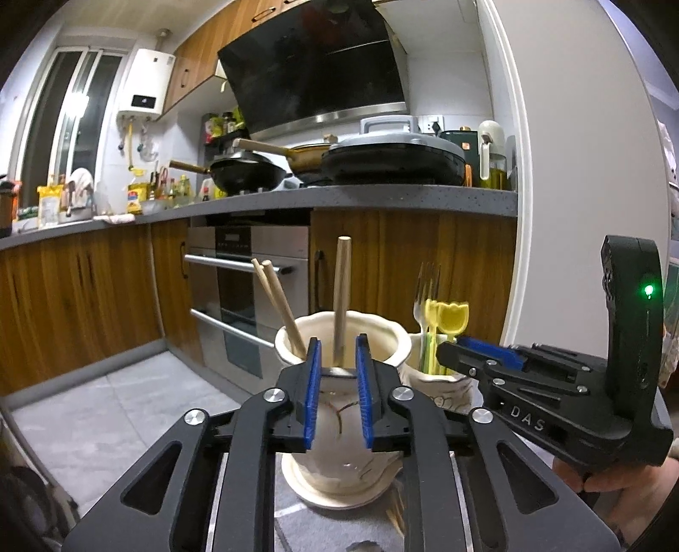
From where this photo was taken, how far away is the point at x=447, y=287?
roughly 46.2 centimetres
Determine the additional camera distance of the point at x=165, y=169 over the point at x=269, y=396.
roughly 127.9 centimetres
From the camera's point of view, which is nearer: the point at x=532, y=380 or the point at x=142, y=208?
the point at x=532, y=380
